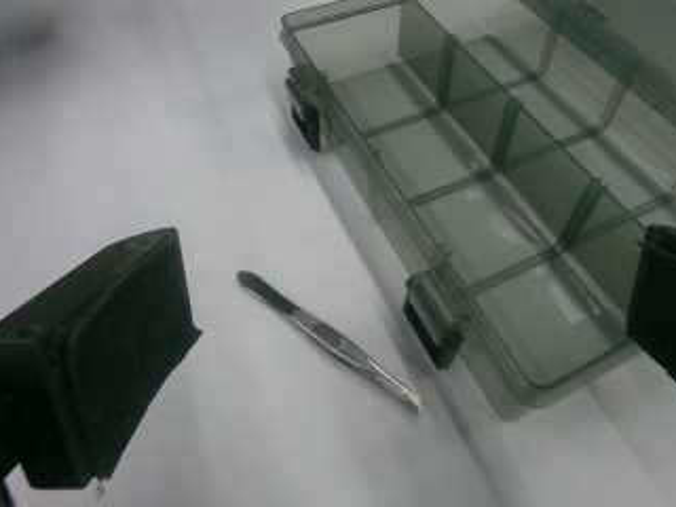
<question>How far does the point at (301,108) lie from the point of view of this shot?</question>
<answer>Maybe 20.1 cm.</answer>
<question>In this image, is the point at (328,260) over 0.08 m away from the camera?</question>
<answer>yes</answer>
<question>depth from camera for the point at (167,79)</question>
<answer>Somewhere near 26.1 cm.</answer>
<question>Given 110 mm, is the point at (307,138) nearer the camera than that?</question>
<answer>no</answer>
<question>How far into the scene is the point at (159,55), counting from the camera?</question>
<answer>Close to 27.4 cm.</answer>
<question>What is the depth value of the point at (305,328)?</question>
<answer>The depth is 16.9 cm.</answer>
